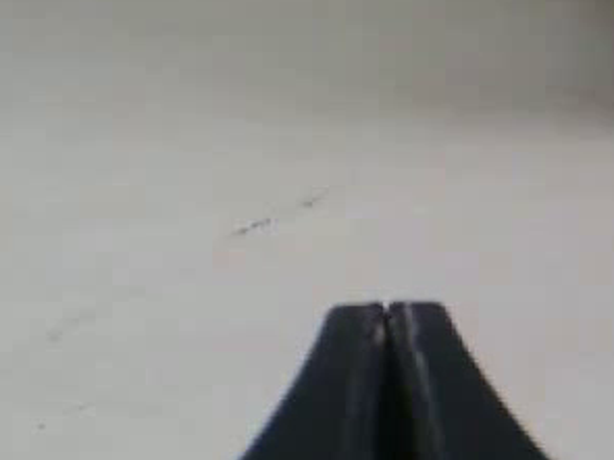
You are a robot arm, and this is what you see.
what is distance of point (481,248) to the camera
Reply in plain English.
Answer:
From where the picture was taken, point (481,248) is about 36.7 centimeters away.
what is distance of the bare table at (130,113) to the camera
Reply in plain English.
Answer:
From where the picture was taken, the bare table at (130,113) is about 43.1 centimeters away.
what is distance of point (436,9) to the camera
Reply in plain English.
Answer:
From where the picture was taken, point (436,9) is about 49.3 centimeters away.
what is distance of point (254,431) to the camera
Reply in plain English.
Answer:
From where the picture was taken, point (254,431) is about 31.1 centimeters away.
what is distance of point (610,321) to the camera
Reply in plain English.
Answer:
From where the picture was taken, point (610,321) is about 33.9 centimeters away.
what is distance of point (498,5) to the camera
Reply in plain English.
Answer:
From where the picture was taken, point (498,5) is about 49.6 centimeters away.
